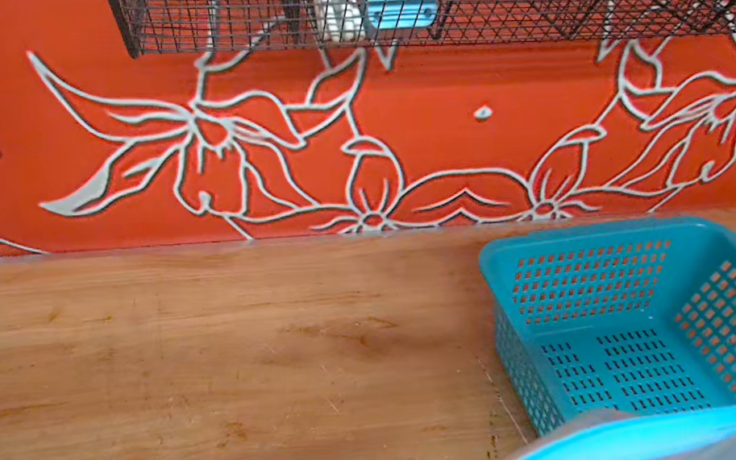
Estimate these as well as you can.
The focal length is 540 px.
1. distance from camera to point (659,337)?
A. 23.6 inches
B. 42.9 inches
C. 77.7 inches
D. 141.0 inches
A
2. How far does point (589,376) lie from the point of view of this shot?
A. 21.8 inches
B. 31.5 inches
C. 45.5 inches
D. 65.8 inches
A
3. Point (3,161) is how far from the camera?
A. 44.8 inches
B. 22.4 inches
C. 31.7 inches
B
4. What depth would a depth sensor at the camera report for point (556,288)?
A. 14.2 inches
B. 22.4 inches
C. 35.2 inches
B
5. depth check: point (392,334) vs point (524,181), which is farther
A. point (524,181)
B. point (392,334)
A
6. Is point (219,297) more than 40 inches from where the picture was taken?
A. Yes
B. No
B
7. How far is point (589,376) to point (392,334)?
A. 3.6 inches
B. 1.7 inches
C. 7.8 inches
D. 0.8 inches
C
